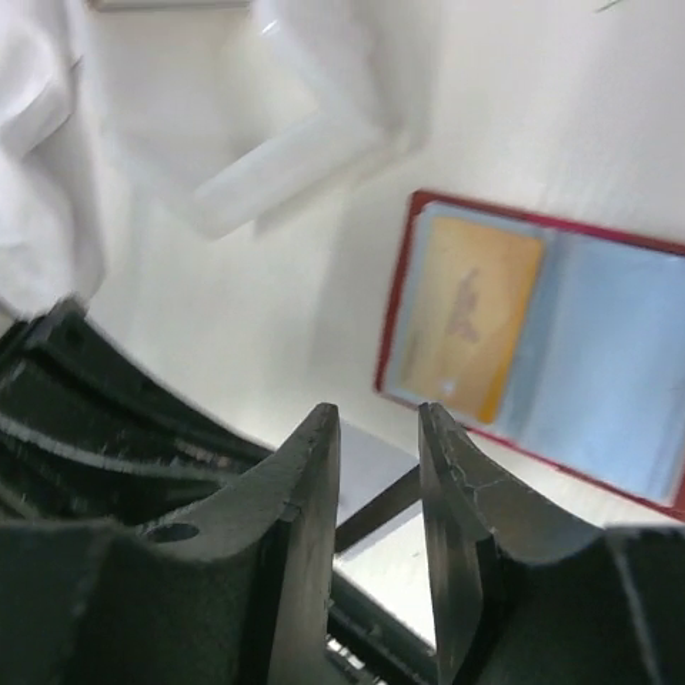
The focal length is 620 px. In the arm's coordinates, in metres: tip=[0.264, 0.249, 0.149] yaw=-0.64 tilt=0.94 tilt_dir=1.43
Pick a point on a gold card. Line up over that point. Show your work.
Gold card: pixel (481, 263)
Going straight down, the gripper lands at: (551, 358)
Offset right in the image ≈ -0.032 m
Offset up in the image ≈ 0.041 m
Image right, in the arm's axes = (cos(yaw), sin(yaw)) = (cos(-0.64), sin(-0.64)) = (0.802, -0.597)
Image up, in the arm's axes = (-sin(yaw), cos(yaw)) = (0.597, 0.802)
Move = offset right × image right + offset up × image up = -0.032 × (0.802, -0.597) + 0.041 × (0.597, 0.802) = (-0.001, 0.052) m
New position = tip + move = (0.264, 0.249) + (-0.001, 0.052) = (0.263, 0.301) m
Distance to move = √((-0.001)² + 0.052²) = 0.052 m
Lined up before moving (within 0.02 m)? 0.052 ≥ 0.02, so no
